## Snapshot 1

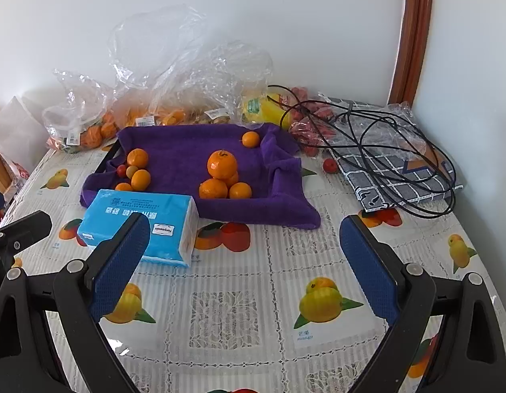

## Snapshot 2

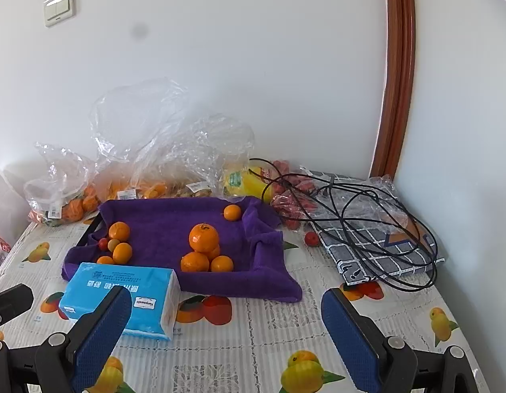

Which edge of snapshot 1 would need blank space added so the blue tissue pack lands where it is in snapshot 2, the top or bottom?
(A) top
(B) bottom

A

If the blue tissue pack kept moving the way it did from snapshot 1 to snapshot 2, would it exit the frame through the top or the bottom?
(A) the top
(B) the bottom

B

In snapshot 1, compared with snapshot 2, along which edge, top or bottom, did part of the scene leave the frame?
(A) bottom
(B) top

B

